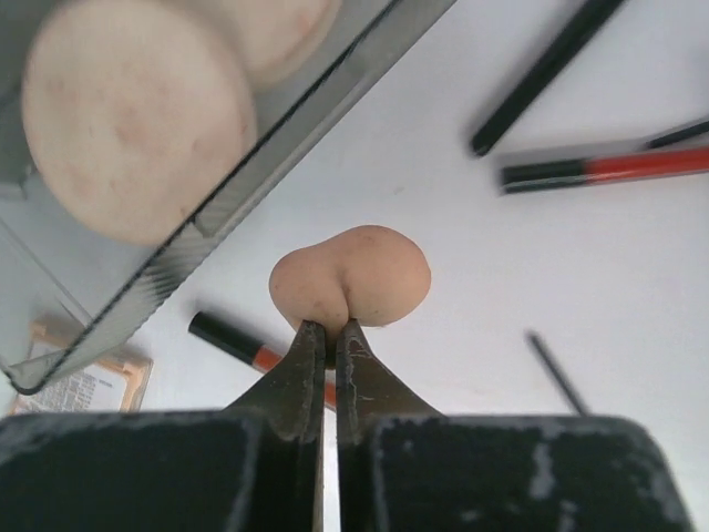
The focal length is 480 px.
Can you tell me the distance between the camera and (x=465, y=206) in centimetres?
23.5

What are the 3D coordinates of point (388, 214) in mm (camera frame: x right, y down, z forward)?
(17, -26, 239)

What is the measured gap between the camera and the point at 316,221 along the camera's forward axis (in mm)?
243

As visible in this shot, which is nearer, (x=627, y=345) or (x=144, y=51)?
(x=144, y=51)

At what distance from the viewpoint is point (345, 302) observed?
142mm

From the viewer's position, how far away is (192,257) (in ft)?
0.546

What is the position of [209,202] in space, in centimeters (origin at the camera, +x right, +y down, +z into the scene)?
(-4.4, -1.9, 14.3)

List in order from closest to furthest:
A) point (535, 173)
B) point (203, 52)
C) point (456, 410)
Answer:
point (203, 52) → point (535, 173) → point (456, 410)

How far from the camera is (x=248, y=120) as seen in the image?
0.540ft

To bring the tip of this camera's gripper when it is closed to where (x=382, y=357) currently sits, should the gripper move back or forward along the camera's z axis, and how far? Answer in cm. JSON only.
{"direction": "forward", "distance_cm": 9.5}

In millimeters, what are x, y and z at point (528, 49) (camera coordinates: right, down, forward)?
(82, -102, 226)

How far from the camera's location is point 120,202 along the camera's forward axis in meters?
0.176

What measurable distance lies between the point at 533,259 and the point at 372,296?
0.122m

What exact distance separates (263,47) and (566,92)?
14.4 cm

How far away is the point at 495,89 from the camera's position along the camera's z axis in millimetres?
229

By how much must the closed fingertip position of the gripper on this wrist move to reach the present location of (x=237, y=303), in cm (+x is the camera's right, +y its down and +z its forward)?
(-5.5, 0.1, 10.1)

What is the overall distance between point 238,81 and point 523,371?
18.6cm

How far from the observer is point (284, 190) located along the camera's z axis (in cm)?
24.3

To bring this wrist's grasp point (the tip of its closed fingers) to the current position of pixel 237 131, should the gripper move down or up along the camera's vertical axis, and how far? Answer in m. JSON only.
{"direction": "up", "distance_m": 0.065}

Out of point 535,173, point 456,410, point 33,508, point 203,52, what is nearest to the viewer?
point 33,508

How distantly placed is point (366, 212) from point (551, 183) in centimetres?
8.7

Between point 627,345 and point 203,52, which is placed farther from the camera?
point 627,345

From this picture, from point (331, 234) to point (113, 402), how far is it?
149mm

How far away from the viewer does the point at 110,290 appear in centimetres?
25.6

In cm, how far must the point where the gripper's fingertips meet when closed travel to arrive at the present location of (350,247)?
2.5

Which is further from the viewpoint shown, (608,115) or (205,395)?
(205,395)

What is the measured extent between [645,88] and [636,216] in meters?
0.059
